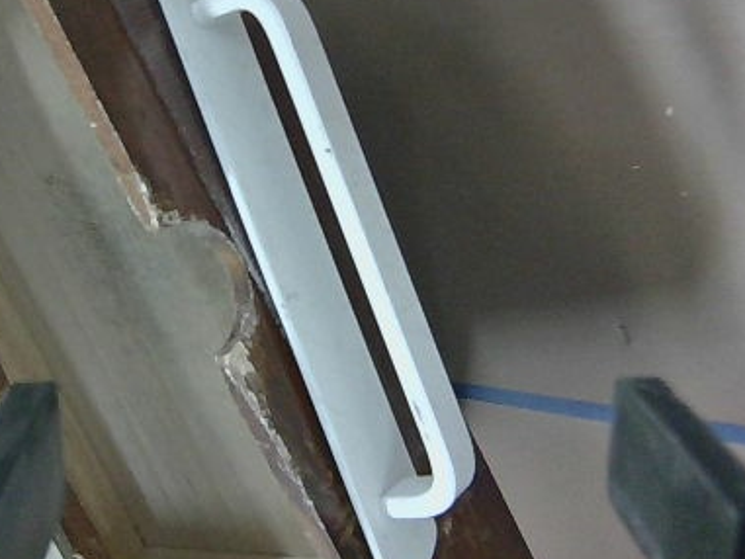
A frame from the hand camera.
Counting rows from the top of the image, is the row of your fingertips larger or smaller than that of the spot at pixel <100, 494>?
Smaller.
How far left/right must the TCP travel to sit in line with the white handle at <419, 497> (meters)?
Right: 0.031 meters.
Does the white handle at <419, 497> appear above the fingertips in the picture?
No.
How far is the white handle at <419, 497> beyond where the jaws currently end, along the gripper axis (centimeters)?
9.4 centimeters.
